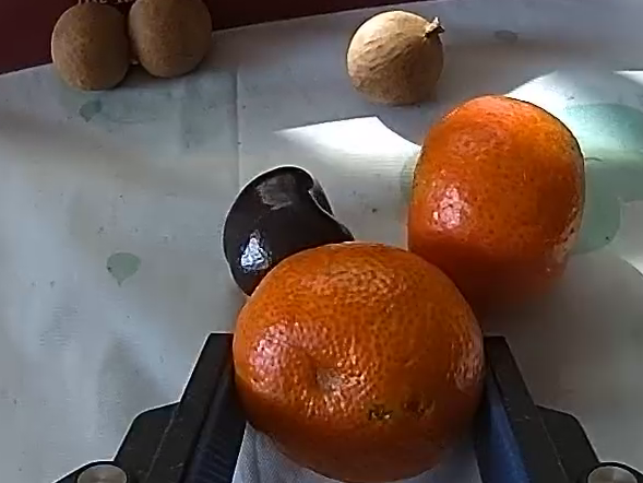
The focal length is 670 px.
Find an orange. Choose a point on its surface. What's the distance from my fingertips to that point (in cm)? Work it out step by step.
Where the fingertips would meet: pixel (353, 352), depth ≈ 13.1 cm
Orange: pixel (359, 348), depth ≈ 9.6 cm
Forward = object depth - fingertip depth = 9.6 - 13.1 = -3.5 cm
Right of the fingertips ≈ 0.1 cm
Down from the fingertips ≈ -1.0 cm
Total distance = √(forward² + right² + down²) = √((-3.5)² + 0.1² + (-1.0)²) = 3.6 cm
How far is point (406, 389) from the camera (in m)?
0.094
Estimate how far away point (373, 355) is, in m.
0.096
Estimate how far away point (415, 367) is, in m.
0.095
